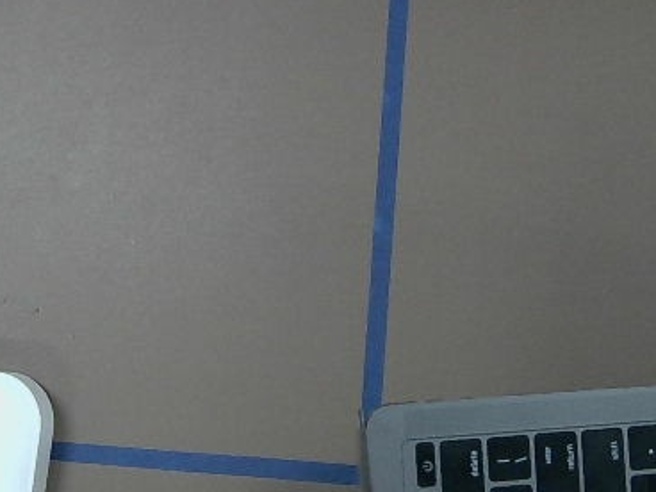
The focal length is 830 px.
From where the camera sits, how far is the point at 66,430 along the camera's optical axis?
43.3 centimetres

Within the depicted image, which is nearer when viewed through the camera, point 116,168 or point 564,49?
point 564,49

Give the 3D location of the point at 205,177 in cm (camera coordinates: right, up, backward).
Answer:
(-6.5, 3.7, -44.6)

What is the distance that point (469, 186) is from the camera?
16.53 inches

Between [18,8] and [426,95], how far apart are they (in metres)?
0.242

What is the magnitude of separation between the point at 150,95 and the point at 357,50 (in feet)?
0.379

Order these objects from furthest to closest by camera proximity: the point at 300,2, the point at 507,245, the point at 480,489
1. the point at 300,2
2. the point at 507,245
3. the point at 480,489

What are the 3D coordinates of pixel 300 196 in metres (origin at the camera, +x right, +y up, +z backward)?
(-0.014, 0.025, -0.435)

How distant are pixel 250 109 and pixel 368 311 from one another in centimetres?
12.6

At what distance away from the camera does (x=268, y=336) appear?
0.423 m

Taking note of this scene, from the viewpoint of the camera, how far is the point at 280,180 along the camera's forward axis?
438mm

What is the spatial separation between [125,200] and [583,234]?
23.9cm

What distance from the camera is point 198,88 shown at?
17.95 inches

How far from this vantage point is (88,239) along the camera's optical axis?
1.480 ft

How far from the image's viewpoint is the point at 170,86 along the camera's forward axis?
1.507ft

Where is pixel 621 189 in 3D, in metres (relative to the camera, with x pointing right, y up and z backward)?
(0.142, 0.027, -0.406)

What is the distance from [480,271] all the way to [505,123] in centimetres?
7.6

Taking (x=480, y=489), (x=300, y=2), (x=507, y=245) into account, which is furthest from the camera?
(x=300, y=2)

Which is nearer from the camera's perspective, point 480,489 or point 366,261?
point 480,489

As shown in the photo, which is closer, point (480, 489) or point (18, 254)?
point (480, 489)

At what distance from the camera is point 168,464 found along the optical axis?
1.378 feet

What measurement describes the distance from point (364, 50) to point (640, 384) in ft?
0.714

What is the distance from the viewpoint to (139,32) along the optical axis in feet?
1.537
